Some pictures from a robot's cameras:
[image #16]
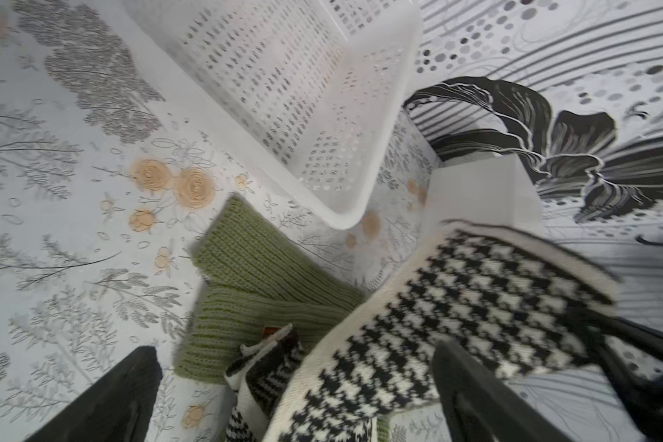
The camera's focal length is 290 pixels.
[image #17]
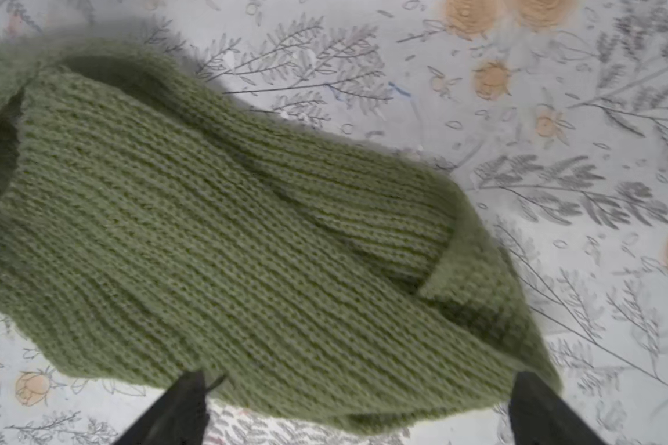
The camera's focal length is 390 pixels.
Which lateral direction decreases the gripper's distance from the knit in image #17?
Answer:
Left
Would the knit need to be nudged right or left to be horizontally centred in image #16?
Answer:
Left
